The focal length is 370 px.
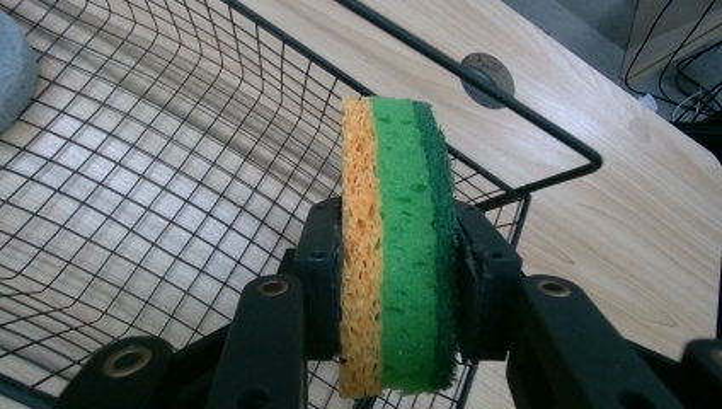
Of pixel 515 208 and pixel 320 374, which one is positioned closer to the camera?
pixel 320 374

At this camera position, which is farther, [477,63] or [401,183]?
[477,63]

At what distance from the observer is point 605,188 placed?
0.953ft

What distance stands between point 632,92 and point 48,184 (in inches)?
63.32

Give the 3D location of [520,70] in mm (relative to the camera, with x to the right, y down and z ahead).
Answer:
(129, -108, 298)

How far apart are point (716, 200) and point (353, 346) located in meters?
0.401

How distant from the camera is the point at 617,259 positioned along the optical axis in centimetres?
27.4

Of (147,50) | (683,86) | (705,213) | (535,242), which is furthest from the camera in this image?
(683,86)

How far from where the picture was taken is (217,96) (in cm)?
21.6

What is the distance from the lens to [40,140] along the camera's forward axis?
0.183 metres

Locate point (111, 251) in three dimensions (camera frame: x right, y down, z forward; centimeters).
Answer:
(-12.1, 2.3, 17.9)

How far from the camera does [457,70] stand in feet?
0.377

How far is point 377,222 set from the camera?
82 millimetres

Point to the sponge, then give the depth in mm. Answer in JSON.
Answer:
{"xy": [395, 247], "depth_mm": 80}

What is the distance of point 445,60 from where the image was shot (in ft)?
0.375

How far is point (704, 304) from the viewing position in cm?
28.8

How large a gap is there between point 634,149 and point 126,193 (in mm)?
376

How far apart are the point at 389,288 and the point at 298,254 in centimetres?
2.0
